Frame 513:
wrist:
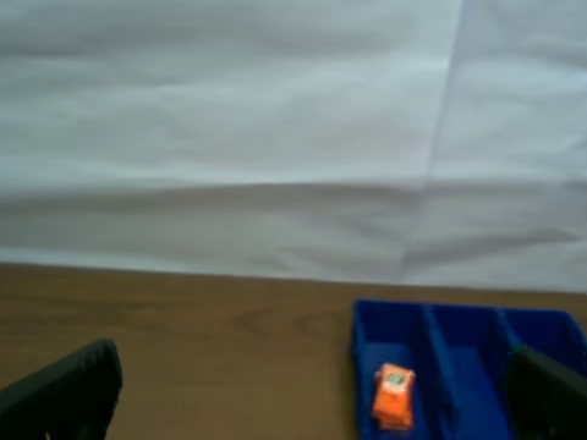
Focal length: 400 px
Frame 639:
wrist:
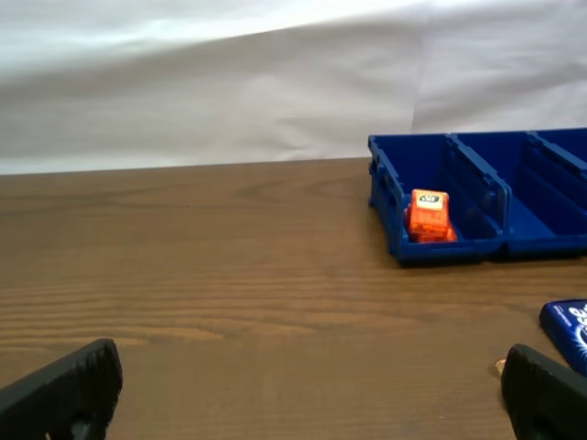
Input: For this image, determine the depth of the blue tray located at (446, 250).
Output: Roughly 36.7 centimetres.
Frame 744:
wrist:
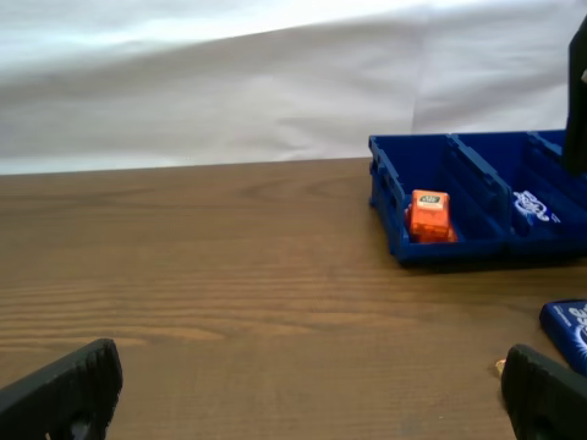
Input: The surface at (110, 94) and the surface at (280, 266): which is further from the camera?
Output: Farther: the surface at (110, 94)
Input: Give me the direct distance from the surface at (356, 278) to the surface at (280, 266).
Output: roughly 7.7 centimetres
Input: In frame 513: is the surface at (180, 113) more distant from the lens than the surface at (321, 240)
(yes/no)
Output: No.
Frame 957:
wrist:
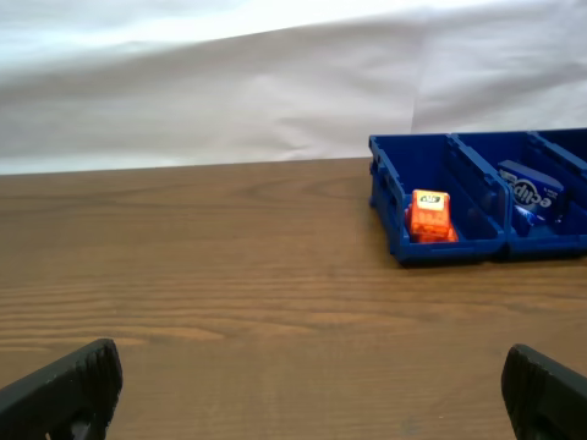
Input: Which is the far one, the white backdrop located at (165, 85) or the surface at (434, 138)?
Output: The white backdrop located at (165, 85) is farther.
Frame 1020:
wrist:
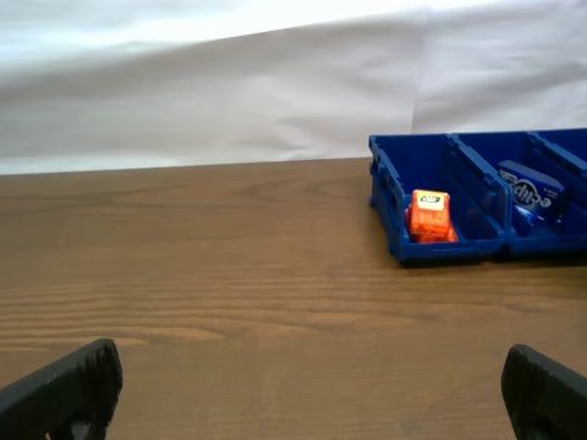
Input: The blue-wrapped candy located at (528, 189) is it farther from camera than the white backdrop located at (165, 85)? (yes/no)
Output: No.
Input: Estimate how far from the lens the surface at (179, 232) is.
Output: Somewhere near 45.6 centimetres.
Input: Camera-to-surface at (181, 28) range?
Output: I'd say 51.7 centimetres.
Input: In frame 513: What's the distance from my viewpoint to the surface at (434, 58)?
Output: Maybe 49.6 centimetres.
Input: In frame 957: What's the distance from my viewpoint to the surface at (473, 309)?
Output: Estimated at 33.6 centimetres.
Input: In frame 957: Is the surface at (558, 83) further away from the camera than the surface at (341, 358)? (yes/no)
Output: Yes.
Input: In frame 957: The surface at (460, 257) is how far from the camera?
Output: That's 38.1 centimetres.
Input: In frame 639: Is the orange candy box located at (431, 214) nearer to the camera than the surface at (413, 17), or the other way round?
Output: That would be the orange candy box located at (431, 214).
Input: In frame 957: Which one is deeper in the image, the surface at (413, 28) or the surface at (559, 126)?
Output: Farther: the surface at (559, 126)
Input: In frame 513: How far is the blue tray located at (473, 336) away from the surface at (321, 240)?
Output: Approximately 26.0 centimetres.
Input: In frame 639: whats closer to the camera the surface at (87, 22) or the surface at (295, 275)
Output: The nearer one is the surface at (295, 275).
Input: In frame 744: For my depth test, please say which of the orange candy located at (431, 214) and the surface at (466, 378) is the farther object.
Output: The orange candy located at (431, 214), it's more distant.
